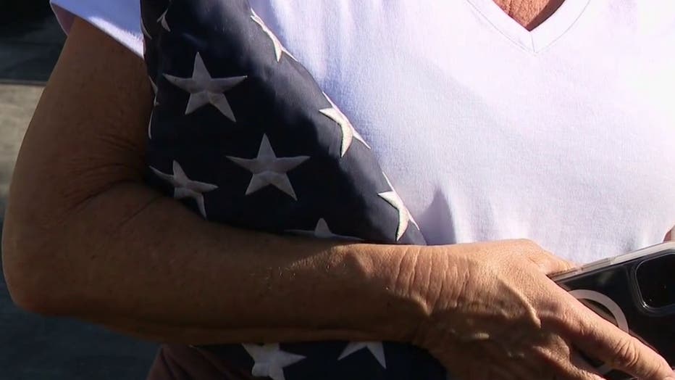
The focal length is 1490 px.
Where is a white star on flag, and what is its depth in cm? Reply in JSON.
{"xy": [206, 88], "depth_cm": 93.0}
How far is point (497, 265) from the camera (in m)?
0.981
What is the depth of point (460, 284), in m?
0.977
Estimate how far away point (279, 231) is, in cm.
97.8
